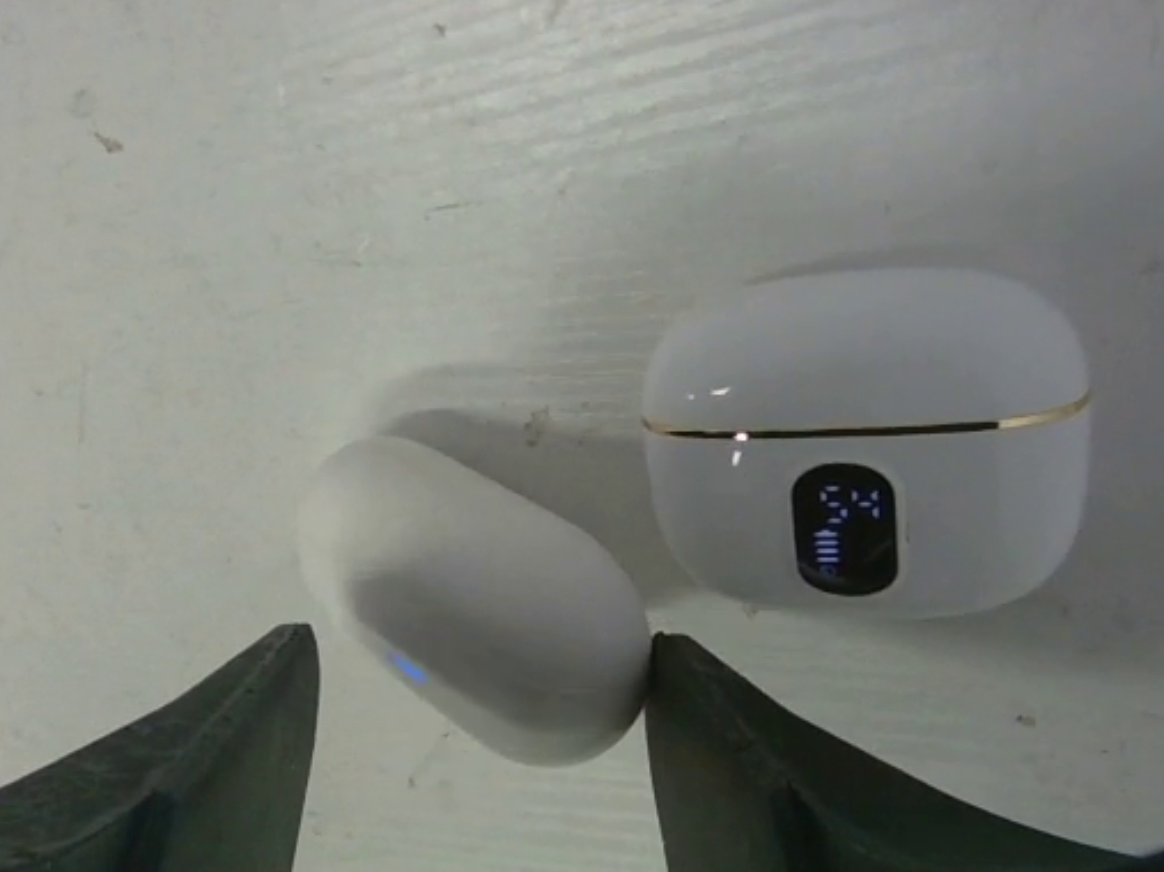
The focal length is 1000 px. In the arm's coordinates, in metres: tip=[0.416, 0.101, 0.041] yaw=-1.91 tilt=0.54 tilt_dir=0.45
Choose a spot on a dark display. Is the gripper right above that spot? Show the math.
Dark display: at (839, 496)
Where the gripper would land: (477, 650)
Gap right in the image: about 0.047 m
Gap up in the image: about 0.032 m
Image right, in the arm's axes = (cos(yaw), sin(yaw)) = (cos(-1.91), sin(-1.91)) = (-0.333, -0.943)
Image up, in the arm's axes = (-sin(yaw), cos(yaw)) = (0.943, -0.333)
Move = gap right * image right + gap up * image up = 0.047 * (-0.333, -0.943) + 0.032 * (0.943, -0.333) = (0.015, -0.055) m
New position = tip + move = (0.416, 0.101) + (0.015, -0.055) = (0.431, 0.046) m
Length of the move = sqrt(0.015^2 + (-0.055)^2) = 0.057 m
Lined up (within 0.02 m)? 0.057 >= 0.02, so no
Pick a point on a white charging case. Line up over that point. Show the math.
White charging case: at (866, 393)
Where the gripper would land: (477, 650)
Gap right in the image: about 0.048 m
Gap up in the image: about 0.045 m
Image right, in the arm's axes = (cos(yaw), sin(yaw)) = (cos(-1.91), sin(-1.91)) = (-0.333, -0.943)
Image up, in the arm's axes = (-sin(yaw), cos(yaw)) = (0.943, -0.333)
Move = gap right * image right + gap up * image up = 0.048 * (-0.333, -0.943) + 0.045 * (0.943, -0.333) = (0.026, -0.060) m
New position = tip + move = (0.416, 0.101) + (0.026, -0.060) = (0.442, 0.041) m
Length of the move = sqrt(0.026^2 + (-0.060)^2) = 0.065 m
Already lined up (within 0.02 m)? 0.065 >= 0.02, so no
